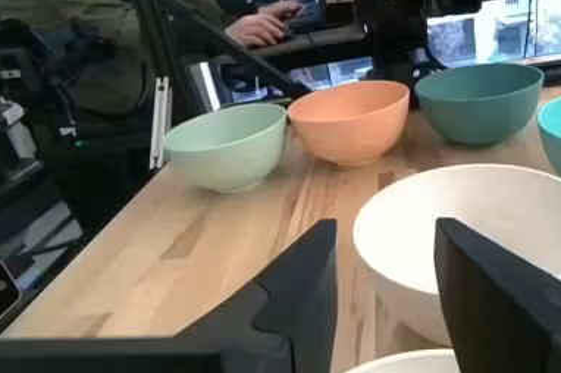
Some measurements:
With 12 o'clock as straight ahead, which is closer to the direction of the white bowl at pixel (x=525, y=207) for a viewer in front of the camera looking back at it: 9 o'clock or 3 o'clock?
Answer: 9 o'clock.
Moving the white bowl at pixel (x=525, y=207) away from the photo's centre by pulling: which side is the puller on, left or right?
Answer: Right.
